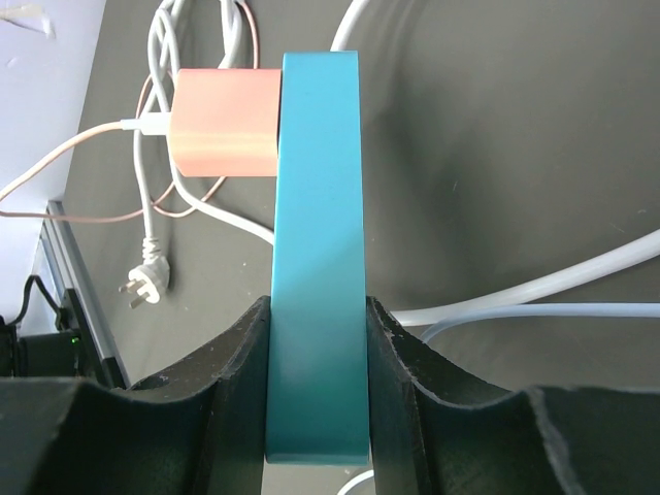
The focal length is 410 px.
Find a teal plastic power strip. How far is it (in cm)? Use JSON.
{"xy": [317, 423], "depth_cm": 11.3}
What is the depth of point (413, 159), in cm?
19.4
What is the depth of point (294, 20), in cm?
25.4
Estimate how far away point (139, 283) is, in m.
0.339
